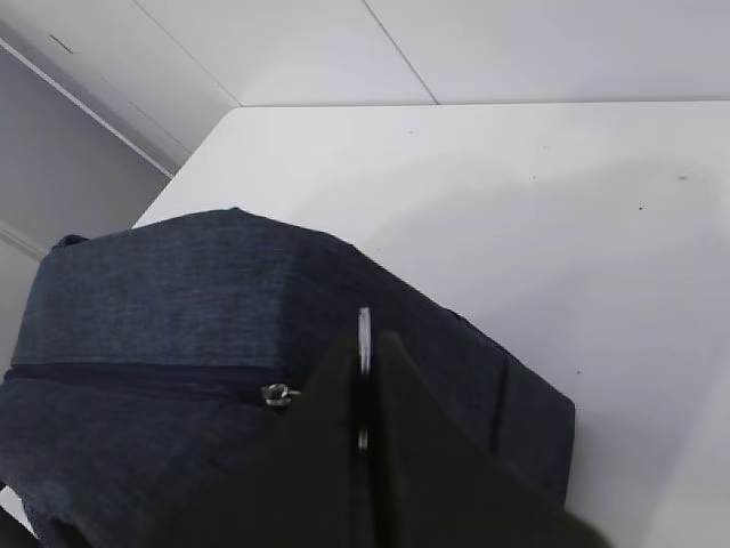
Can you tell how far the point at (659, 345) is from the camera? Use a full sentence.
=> The photo places the point at (659, 345) at a depth of 10.4 inches.
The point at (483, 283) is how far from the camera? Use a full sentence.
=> By my estimate, the point at (483, 283) is 13.9 inches from the camera.
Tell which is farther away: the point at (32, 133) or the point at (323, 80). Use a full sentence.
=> Measured from the camera, the farther of the point at (32, 133) and the point at (323, 80) is the point at (32, 133).
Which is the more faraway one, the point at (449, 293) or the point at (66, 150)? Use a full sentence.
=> Ranking the point at (449, 293) and the point at (66, 150) by depth, the farther comes out as the point at (66, 150).
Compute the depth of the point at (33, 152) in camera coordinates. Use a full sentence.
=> The range from the camera to the point at (33, 152) is 47.3 inches.
